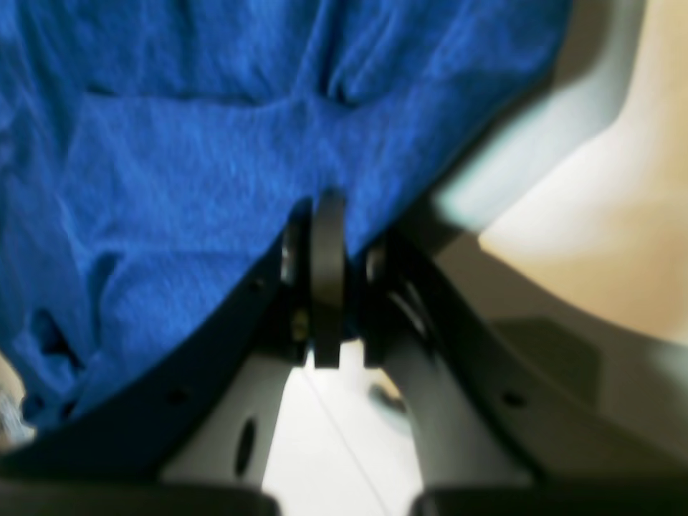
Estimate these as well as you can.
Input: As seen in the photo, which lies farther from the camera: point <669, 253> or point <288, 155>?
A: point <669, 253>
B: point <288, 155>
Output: B
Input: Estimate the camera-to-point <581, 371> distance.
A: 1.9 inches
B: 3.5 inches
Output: B
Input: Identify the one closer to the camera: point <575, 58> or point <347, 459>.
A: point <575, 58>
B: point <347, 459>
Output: A
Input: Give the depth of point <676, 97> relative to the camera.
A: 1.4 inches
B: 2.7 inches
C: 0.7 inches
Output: B
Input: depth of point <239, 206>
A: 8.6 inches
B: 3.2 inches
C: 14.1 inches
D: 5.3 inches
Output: D
